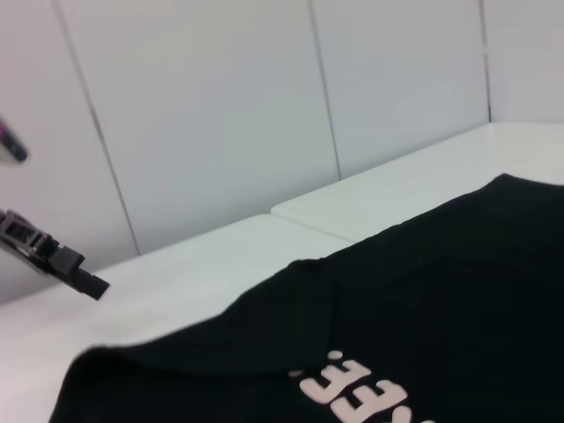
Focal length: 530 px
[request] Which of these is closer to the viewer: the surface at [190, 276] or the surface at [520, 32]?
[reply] the surface at [190, 276]
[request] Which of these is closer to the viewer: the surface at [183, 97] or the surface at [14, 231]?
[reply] the surface at [14, 231]
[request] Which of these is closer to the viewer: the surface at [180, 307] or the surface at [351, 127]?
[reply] the surface at [180, 307]
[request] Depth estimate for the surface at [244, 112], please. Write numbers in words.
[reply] thirty-five inches
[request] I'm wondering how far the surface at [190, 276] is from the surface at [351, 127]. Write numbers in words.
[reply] eighteen inches
